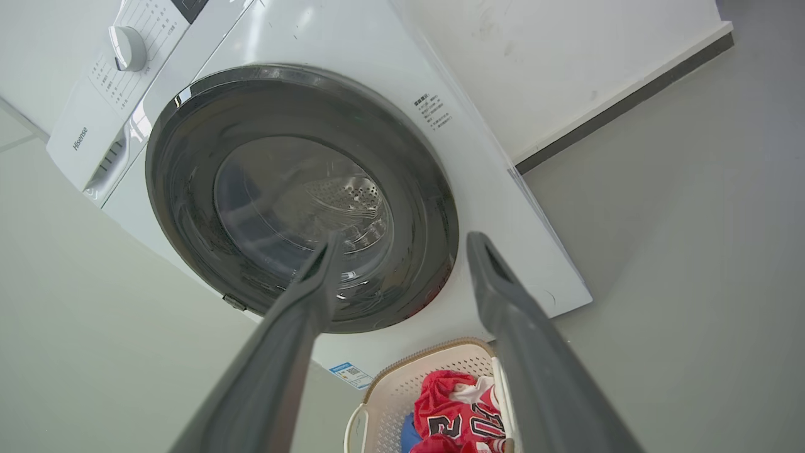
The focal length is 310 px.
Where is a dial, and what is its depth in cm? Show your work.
Position in the image: (129, 46)
Endpoints: (123, 27), (134, 71)
Span in the image = √((134 − 123)² + (71 − 27)²) = 45 px
True span ≈ 5.3 cm
Distance = focal length × true span ÷ span in the image = 310 × 5.3 ÷ 45 = 36.5 cm
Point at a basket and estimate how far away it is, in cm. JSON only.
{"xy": [402, 384], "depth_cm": 64.2}
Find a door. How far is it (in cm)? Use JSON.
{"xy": [302, 201], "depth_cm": 54.3}
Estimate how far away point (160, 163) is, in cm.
43.3
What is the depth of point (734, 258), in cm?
48.7
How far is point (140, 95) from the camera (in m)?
0.419
